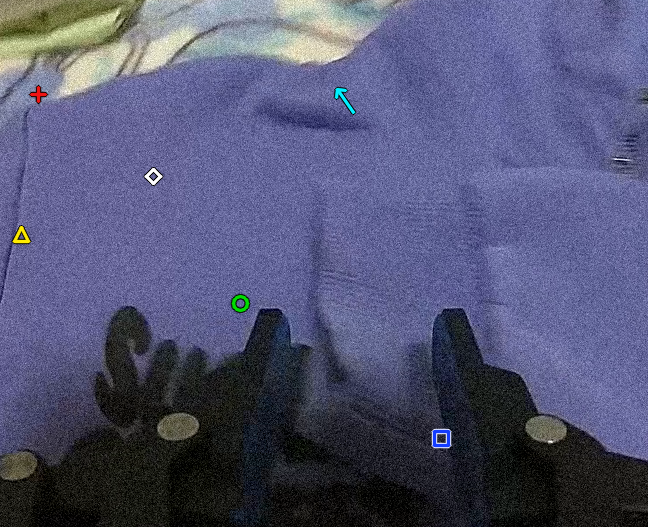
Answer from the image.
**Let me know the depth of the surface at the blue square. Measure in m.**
0.127 m

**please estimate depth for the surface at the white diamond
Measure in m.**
0.165 m

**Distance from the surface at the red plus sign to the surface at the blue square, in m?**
0.203 m

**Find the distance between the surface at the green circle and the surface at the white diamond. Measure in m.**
0.051 m

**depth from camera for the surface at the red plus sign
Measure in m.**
0.203 m

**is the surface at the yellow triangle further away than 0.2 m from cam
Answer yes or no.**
no

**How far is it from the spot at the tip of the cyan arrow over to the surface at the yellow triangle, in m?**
0.120 m

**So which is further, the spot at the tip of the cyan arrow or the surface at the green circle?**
the spot at the tip of the cyan arrow

